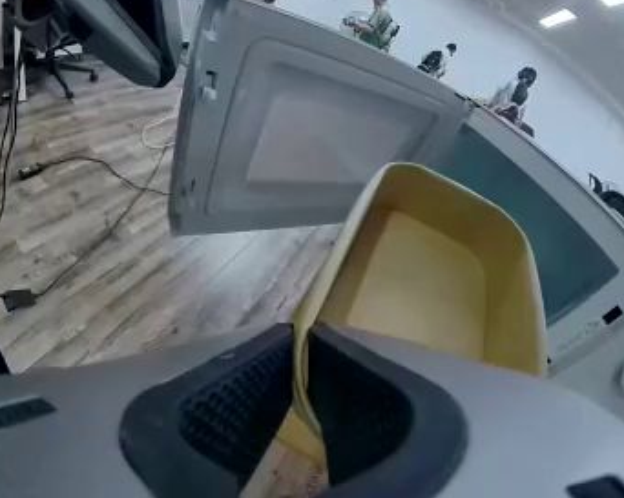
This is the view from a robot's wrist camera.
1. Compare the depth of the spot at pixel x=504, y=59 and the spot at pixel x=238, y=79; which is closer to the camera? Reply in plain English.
Going with the spot at pixel x=238, y=79.
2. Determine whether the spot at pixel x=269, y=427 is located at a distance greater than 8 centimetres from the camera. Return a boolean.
true
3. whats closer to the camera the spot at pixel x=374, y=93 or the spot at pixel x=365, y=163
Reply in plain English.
It's the spot at pixel x=374, y=93.
